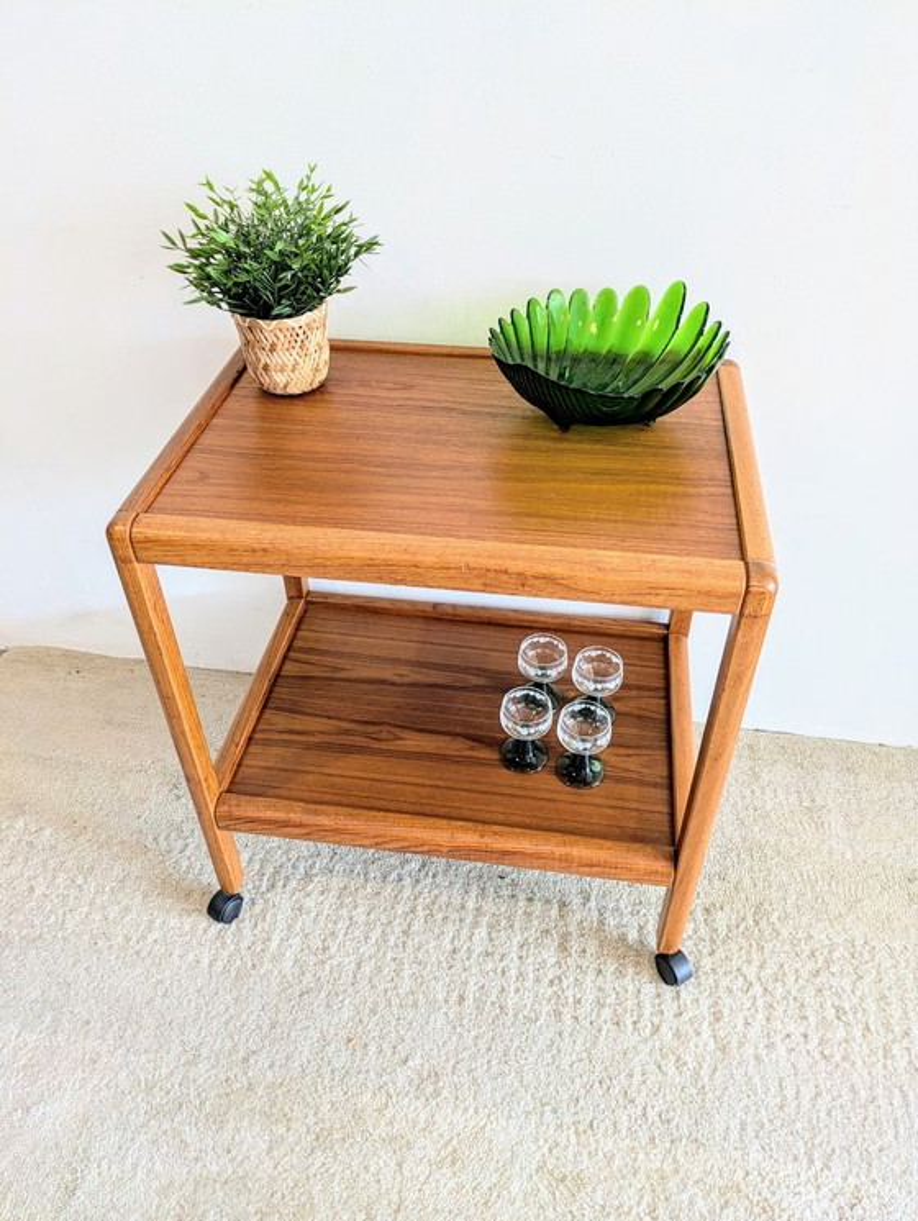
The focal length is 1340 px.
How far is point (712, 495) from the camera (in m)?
1.277
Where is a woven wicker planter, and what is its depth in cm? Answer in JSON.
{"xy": [286, 351], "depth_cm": 136.8}
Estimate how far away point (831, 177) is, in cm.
135.4
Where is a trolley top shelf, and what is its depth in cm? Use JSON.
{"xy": [456, 485], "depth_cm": 128.9}
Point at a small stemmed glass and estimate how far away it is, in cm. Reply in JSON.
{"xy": [582, 741], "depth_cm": 148.4}
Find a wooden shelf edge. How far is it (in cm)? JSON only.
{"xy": [441, 562], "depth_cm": 120.9}
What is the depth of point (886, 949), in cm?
157.3
